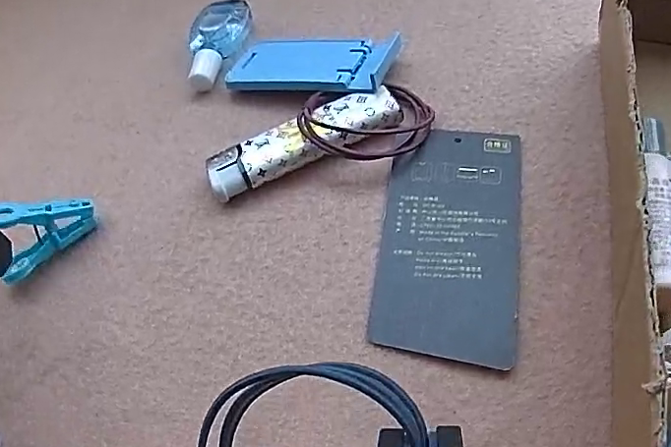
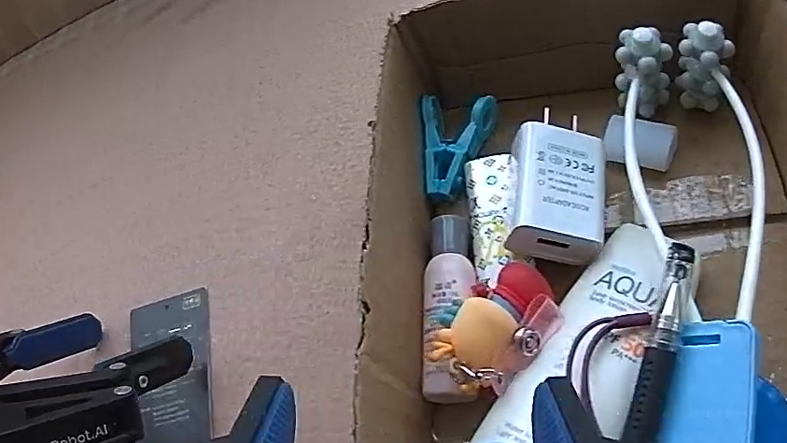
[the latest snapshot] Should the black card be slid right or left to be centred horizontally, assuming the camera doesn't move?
right

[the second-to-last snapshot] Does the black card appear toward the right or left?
right

